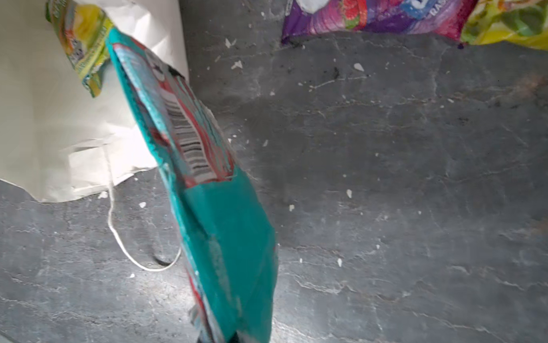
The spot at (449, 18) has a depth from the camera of twenty-three centimetres.
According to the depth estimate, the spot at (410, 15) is twenty-three centimetres from the camera.
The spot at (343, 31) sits twenty-seven centimetres from the camera.
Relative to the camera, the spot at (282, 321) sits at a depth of twenty-five centimetres.
